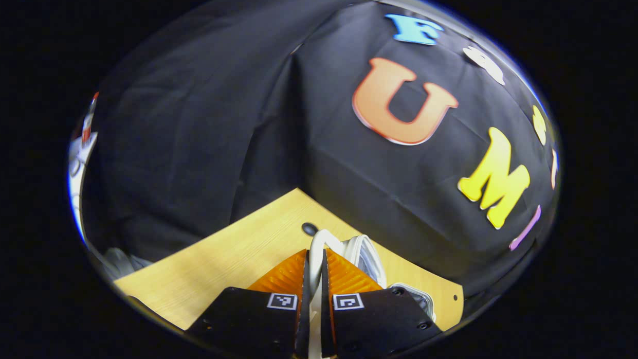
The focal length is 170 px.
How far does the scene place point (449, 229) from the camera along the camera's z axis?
1.278ft

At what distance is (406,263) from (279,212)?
51.6 cm

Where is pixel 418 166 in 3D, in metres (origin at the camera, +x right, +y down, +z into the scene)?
(0.279, -0.042, 0.394)

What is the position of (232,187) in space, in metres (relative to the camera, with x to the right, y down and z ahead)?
(-0.340, 0.035, 0.577)

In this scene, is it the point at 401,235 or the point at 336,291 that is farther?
the point at 401,235

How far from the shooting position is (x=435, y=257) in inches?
17.12

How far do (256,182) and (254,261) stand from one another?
15.36 inches

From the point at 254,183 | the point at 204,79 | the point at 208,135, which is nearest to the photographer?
the point at 204,79

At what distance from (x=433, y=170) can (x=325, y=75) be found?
0.455 metres

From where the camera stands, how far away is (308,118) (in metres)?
0.466

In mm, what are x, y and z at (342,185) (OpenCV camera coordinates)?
(71, 21, 494)

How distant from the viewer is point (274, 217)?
1.265ft

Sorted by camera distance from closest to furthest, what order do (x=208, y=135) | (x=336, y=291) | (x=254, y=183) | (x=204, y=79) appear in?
1. (x=336, y=291)
2. (x=204, y=79)
3. (x=208, y=135)
4. (x=254, y=183)

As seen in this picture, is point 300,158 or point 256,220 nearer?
point 256,220

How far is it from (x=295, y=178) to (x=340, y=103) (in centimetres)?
31.5

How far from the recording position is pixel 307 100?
449 mm

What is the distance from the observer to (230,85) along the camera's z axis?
369 millimetres

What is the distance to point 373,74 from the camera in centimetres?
37.6

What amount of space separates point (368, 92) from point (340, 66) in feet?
0.452

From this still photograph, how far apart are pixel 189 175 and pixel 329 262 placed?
58.6cm

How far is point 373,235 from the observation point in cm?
50.9

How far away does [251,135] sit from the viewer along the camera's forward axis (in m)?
0.511
